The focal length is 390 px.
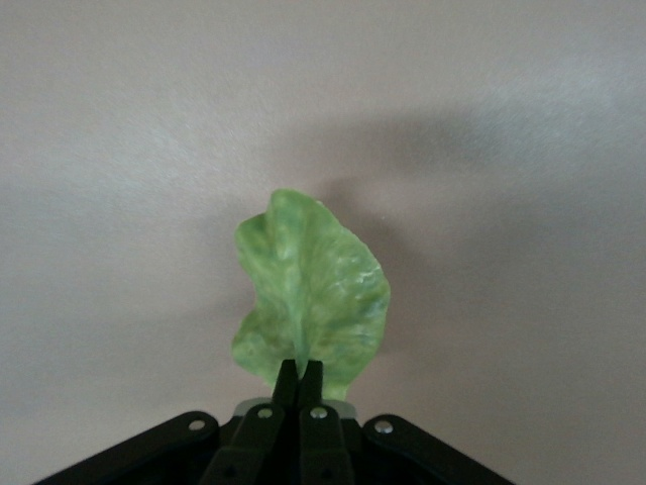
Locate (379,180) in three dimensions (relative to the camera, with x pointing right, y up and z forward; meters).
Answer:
(0.031, 0.038, 0.227)

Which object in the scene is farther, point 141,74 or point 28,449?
point 28,449

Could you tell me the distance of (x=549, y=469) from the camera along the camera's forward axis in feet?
0.895

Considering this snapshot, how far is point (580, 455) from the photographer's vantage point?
0.888 ft

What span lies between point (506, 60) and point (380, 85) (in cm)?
7.1

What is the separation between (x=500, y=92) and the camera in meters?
0.218

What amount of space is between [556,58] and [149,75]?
22.4cm

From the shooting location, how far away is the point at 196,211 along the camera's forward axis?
0.228m

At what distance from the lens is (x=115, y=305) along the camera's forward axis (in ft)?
0.787

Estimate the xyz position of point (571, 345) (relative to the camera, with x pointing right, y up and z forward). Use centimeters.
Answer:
(16.0, -6.4, 25.2)

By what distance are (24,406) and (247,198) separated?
0.203 m

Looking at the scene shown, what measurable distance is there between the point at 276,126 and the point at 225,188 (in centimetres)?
4.5

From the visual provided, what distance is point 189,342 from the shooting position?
24.6cm

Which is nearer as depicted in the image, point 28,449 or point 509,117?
point 509,117

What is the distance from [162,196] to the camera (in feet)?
0.741

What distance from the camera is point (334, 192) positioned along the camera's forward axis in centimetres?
22.8

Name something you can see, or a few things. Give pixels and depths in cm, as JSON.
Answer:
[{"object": "lettuce", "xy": [311, 298], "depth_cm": 15.9}]
